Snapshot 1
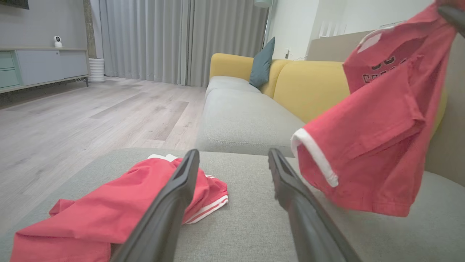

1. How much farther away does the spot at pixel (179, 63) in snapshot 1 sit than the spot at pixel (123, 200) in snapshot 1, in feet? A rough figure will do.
about 10 feet
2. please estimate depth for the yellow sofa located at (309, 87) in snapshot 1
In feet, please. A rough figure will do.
about 3 feet
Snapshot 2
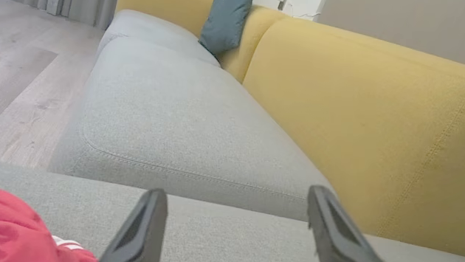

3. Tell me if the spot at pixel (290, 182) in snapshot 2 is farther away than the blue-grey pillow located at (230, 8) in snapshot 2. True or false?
false
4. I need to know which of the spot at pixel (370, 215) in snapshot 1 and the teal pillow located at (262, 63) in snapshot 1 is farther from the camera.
the teal pillow located at (262, 63) in snapshot 1
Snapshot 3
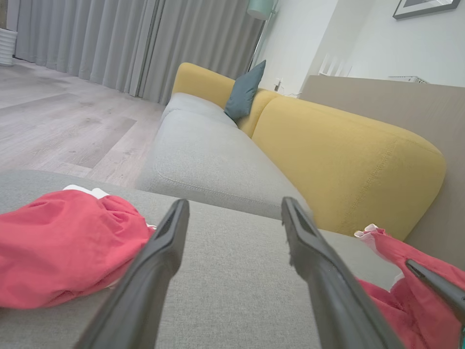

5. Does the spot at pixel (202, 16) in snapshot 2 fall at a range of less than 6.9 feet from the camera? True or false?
false
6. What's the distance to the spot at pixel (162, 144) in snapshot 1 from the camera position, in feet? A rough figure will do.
about 4 feet
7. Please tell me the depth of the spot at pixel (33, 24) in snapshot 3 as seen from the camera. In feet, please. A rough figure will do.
about 9 feet
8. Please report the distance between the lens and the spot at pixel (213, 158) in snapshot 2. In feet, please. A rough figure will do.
about 2 feet
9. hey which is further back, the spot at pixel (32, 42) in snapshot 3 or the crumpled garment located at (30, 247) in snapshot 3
the spot at pixel (32, 42) in snapshot 3
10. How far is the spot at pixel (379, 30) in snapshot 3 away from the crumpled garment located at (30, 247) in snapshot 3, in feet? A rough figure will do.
about 7 feet
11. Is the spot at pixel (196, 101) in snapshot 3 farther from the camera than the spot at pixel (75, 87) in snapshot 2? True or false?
true
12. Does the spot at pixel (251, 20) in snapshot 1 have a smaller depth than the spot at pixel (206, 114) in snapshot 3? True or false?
false
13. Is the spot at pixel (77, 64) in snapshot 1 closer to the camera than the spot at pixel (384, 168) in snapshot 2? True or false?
false
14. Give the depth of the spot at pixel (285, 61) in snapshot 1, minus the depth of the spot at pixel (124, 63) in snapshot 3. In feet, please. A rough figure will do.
-5 feet
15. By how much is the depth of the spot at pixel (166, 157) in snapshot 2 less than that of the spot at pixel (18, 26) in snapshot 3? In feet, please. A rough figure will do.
7 feet
